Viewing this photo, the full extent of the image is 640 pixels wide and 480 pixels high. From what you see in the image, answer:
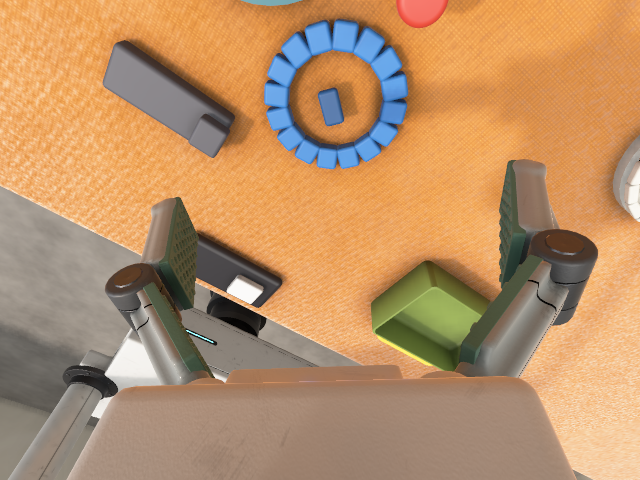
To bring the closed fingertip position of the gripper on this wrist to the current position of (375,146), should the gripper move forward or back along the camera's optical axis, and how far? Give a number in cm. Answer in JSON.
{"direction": "forward", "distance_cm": 14.5}

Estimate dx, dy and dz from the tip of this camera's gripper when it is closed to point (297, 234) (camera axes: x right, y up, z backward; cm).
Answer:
(-3.2, -1.1, -22.7)

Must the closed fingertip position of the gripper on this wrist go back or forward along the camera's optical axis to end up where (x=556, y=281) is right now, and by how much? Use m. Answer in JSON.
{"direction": "back", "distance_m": 0.062}

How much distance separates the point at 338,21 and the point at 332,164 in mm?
110

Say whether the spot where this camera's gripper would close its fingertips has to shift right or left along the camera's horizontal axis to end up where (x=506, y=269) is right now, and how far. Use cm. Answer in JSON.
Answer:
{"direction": "right", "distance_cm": 5.3}

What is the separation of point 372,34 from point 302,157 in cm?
11.0

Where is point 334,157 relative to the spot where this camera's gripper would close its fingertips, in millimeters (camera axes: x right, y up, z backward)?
(5, 56, -154)

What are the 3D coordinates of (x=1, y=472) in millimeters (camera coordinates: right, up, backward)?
(-1898, -1385, -2090)

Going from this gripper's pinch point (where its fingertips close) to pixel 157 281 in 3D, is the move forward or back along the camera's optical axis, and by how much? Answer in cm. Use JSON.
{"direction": "back", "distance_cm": 3.9}

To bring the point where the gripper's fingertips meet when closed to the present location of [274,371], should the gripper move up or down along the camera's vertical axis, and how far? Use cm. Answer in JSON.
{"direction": "down", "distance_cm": 4.3}

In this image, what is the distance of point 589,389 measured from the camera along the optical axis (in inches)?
20.97

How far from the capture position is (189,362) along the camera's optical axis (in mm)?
88

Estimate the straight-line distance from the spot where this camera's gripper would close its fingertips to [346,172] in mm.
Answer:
184

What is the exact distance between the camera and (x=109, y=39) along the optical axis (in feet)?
0.906

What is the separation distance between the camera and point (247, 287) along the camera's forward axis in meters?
0.406

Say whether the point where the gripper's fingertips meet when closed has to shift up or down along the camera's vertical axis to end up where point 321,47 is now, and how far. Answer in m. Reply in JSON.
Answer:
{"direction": "up", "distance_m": 0.125}

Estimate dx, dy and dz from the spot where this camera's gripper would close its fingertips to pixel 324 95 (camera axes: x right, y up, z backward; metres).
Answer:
(-0.004, 0.095, -0.114)

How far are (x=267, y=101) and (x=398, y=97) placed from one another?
105mm

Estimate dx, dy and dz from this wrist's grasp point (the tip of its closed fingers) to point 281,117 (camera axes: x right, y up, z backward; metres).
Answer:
(-0.040, 0.085, -0.134)

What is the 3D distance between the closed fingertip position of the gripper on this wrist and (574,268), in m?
0.092
